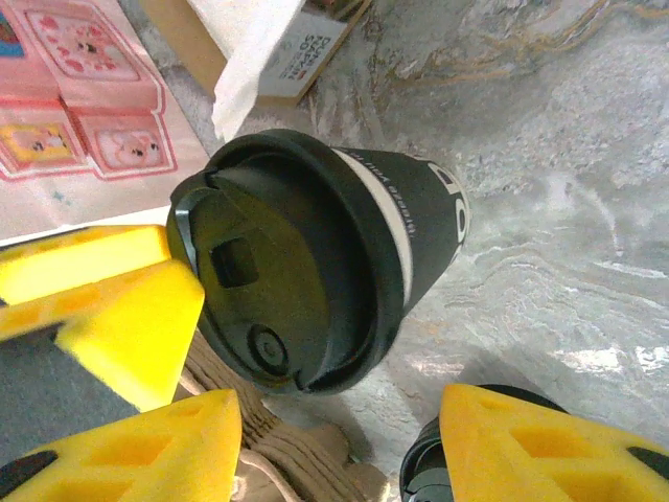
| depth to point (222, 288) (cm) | 13 |
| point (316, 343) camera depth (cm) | 11 |
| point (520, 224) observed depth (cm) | 19 |
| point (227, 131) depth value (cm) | 17 |
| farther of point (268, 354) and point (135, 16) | point (135, 16) |
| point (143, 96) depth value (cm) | 29 |
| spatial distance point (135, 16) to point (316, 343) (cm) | 32 |
